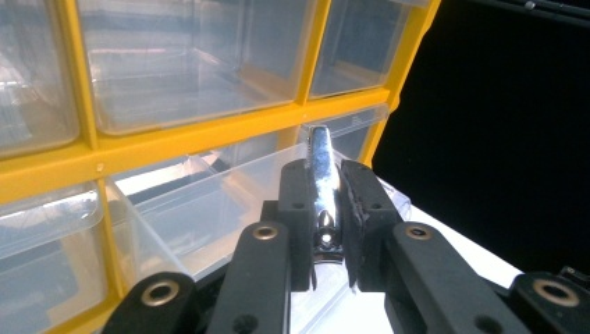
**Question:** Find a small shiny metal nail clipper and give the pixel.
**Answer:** column 323, row 188

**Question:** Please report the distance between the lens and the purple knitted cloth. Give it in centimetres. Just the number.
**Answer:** purple knitted cloth not visible

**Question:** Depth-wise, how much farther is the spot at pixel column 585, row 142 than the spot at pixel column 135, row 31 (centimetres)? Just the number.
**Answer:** 65.4

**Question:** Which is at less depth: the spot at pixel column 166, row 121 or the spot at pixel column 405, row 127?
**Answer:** spot at pixel column 166, row 121

